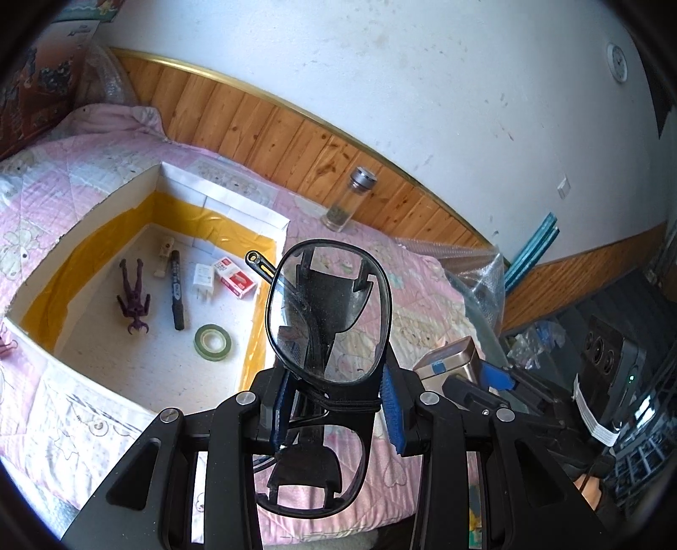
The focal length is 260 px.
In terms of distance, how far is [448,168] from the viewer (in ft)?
2.512

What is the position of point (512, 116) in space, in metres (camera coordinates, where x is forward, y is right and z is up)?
(0.621, 0.620, 0.574)

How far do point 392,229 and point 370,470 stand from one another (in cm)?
78.2

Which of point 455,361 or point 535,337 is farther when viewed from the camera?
point 535,337

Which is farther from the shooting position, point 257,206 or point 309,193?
point 309,193

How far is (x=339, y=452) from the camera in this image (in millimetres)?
284

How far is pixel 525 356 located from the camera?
1.448 metres

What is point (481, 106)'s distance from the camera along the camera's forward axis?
0.605m

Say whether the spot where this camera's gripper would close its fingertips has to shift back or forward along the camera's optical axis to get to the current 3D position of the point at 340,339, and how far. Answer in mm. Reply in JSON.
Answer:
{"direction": "back", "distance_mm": 29}

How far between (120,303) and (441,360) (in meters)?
0.346

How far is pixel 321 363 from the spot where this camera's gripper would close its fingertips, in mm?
34

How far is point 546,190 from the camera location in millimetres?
835

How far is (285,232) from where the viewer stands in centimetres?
34.0

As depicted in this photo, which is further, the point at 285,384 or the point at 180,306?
the point at 180,306

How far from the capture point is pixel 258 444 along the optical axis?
0.063 meters

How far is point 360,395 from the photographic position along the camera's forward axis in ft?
0.317

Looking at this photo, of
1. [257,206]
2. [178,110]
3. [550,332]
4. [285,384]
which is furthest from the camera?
[550,332]

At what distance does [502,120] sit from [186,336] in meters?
1.046

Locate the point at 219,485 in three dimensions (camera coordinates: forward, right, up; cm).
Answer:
(4.2, -2.7, -4.8)

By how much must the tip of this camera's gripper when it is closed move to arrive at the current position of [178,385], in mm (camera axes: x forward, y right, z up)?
(105, -173, -81)

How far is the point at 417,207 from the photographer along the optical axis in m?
0.859

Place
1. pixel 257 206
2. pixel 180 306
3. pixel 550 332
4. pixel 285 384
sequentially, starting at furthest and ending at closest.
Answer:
pixel 550 332 → pixel 257 206 → pixel 180 306 → pixel 285 384

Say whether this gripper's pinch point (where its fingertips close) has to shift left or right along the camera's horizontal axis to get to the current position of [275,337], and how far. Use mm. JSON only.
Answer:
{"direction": "left", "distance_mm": 22}

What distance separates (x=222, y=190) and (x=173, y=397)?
0.275 m

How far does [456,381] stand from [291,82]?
73.6cm

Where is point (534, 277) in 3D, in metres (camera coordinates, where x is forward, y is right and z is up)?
(1.239, 1.200, 0.022)

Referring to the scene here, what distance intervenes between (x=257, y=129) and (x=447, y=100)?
56.9 cm
